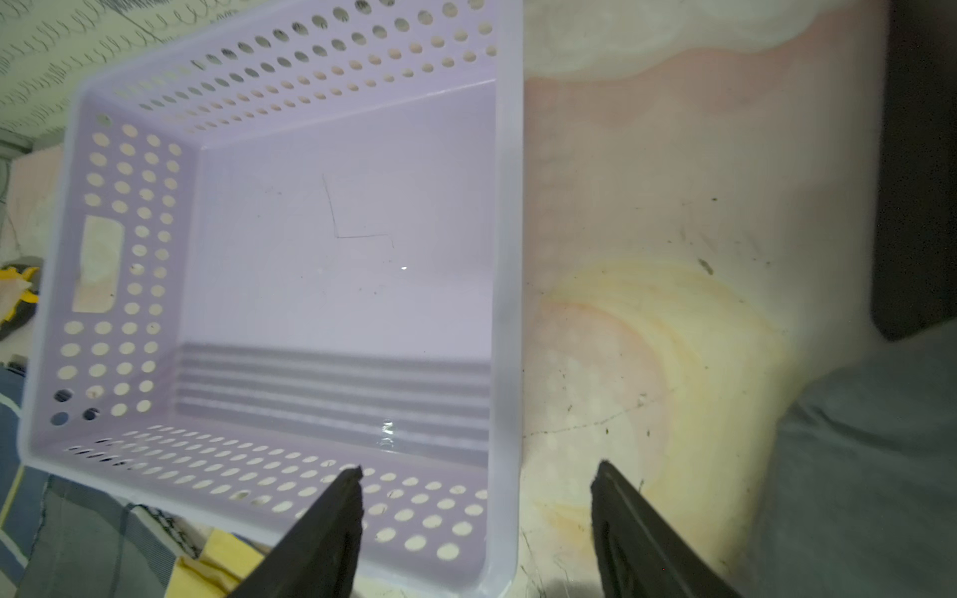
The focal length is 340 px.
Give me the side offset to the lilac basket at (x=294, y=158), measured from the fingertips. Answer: 14.9 cm to the left.
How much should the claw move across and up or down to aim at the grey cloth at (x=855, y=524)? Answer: 14.5 cm to the right, then 4.3 cm down.
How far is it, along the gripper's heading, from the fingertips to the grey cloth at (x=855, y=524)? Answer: Approx. 1.7 cm.
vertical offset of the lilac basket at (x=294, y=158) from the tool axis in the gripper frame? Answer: 5.8 cm up.
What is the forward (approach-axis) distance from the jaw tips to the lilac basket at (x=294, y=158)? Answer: Approx. 22.7 cm.
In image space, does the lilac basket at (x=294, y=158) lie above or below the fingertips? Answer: Above.
